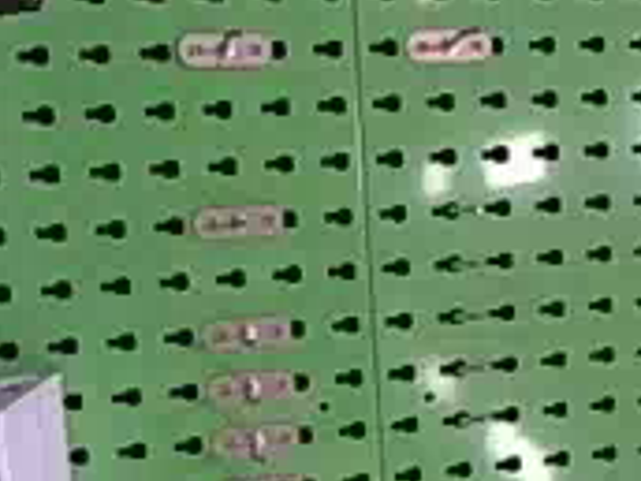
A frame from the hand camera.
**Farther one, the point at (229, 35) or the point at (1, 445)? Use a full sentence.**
As for the point at (229, 35) and the point at (1, 445), the farther away is the point at (229, 35).

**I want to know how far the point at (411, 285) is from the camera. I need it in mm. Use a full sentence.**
From where the picture was taken, the point at (411, 285) is about 746 mm away.

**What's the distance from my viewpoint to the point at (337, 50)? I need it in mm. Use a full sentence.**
The point at (337, 50) sits 753 mm from the camera.

